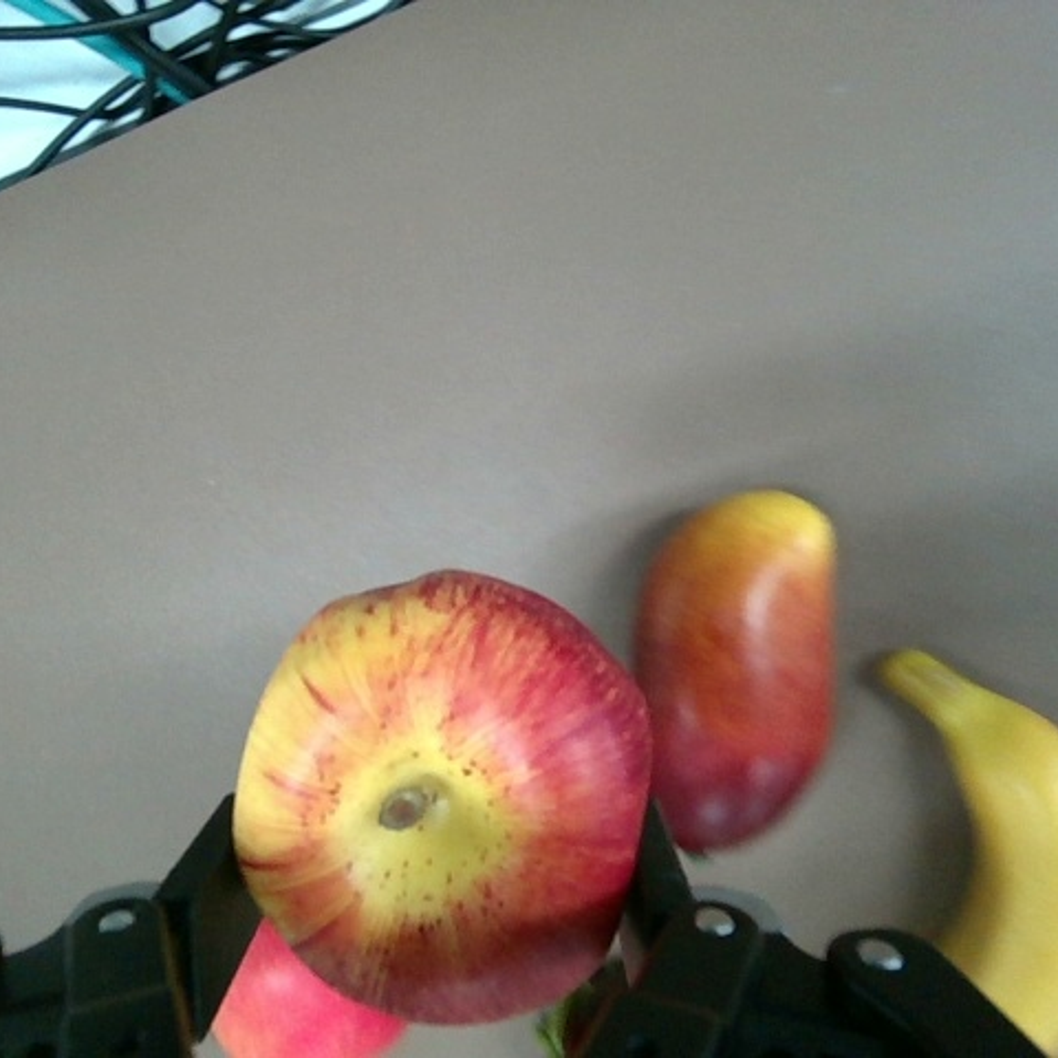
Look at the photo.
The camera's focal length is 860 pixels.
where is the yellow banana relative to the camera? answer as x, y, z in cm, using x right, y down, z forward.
(17.1, 12.3, 26.4)

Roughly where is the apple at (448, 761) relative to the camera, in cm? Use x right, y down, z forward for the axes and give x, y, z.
(-0.6, 3.3, 12.6)

